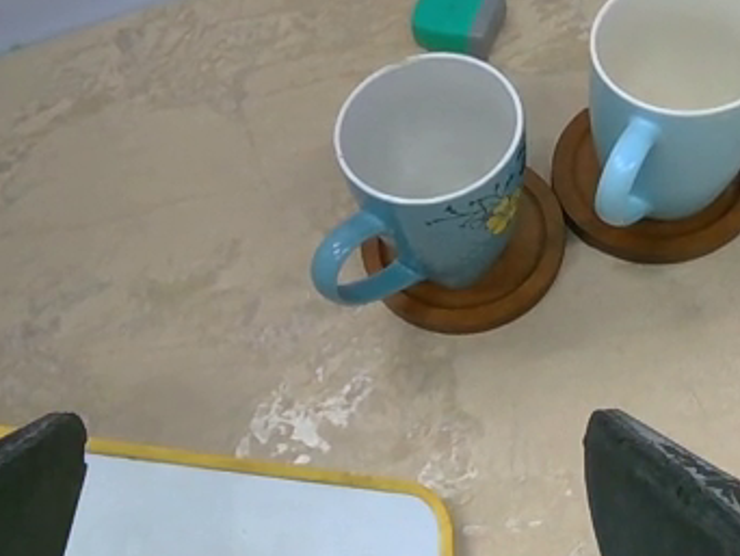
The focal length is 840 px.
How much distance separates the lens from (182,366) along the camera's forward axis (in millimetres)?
463

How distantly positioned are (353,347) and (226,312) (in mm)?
79

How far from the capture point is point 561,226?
0.443 metres

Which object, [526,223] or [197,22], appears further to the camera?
[197,22]

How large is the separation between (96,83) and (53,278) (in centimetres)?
15.4

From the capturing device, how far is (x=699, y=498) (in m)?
0.099

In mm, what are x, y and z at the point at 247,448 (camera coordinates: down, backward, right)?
(88, -431, -63)

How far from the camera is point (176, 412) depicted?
1.476 feet

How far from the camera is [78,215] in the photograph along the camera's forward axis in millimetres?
530

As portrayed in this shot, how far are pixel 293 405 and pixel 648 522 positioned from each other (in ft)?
1.098

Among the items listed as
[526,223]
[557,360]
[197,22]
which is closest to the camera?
[557,360]

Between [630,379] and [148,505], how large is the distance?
23.1 centimetres

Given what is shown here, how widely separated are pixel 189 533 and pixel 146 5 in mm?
424

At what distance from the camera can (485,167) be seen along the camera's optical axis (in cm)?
42.4

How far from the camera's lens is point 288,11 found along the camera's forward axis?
0.580 metres

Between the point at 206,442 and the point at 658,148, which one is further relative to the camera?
the point at 206,442

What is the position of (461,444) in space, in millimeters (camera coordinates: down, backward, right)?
(81, -409, 45)

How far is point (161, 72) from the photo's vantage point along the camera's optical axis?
0.577 m

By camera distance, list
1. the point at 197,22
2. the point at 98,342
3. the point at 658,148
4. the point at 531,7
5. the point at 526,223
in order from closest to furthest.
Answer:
the point at 658,148 → the point at 526,223 → the point at 98,342 → the point at 531,7 → the point at 197,22

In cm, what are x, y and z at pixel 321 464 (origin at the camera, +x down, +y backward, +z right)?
(9.3, -41.9, -2.4)

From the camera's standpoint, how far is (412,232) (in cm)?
36.9

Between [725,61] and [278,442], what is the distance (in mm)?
286

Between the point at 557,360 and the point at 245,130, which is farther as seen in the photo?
the point at 245,130
